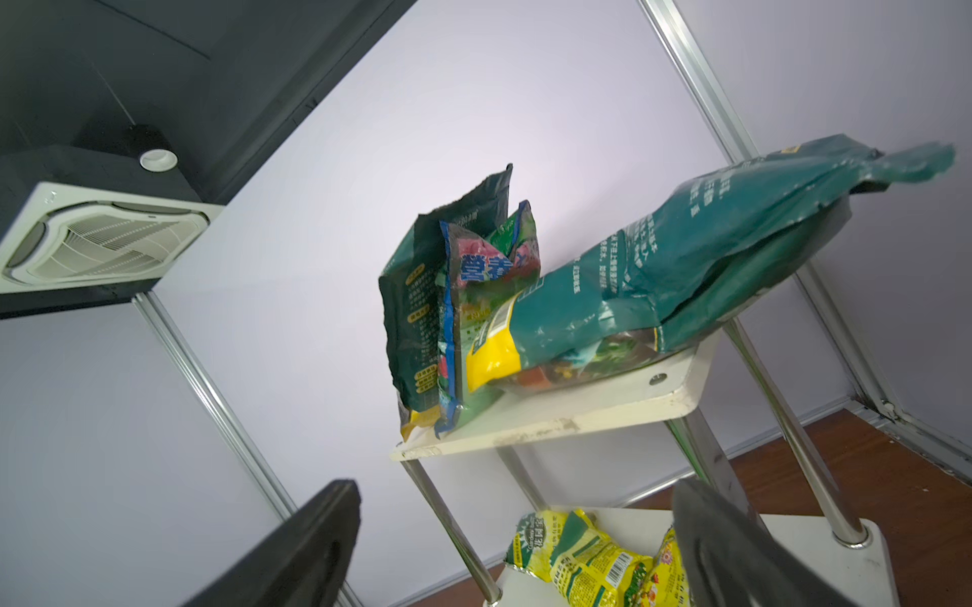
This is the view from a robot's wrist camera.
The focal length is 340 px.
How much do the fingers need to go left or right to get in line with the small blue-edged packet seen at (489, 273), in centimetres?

left by 0.7 cm

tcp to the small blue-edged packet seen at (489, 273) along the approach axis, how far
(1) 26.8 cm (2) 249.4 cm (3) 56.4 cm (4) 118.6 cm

(1)

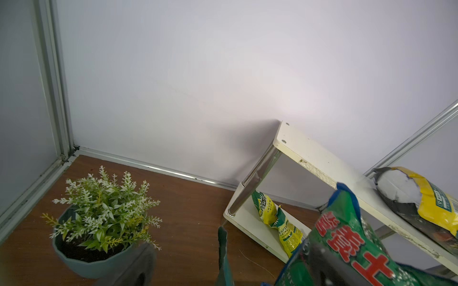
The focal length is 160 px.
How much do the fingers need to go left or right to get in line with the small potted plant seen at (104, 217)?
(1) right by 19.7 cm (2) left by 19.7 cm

(2)

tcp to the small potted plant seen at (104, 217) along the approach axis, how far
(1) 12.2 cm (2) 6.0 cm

(1)

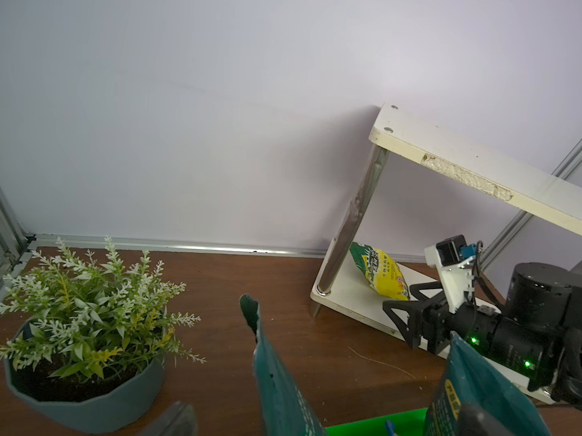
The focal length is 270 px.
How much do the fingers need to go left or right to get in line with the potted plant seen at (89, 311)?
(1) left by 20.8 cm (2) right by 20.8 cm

(1)

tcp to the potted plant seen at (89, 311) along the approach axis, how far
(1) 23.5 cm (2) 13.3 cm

(2)

